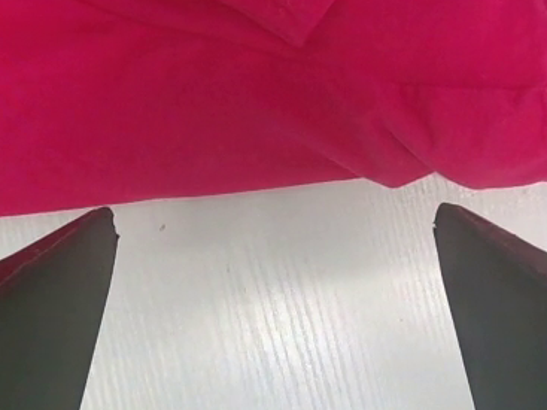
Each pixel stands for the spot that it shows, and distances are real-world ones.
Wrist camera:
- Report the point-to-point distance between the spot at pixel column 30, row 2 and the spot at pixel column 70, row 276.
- About 17.3 cm.
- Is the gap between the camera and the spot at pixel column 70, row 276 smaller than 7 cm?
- No.
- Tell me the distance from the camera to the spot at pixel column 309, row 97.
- About 25.1 cm.
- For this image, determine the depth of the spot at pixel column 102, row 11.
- About 24.5 cm.
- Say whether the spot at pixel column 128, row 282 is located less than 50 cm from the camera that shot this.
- Yes.
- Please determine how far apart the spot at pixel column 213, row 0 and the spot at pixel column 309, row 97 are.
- About 5.8 cm.
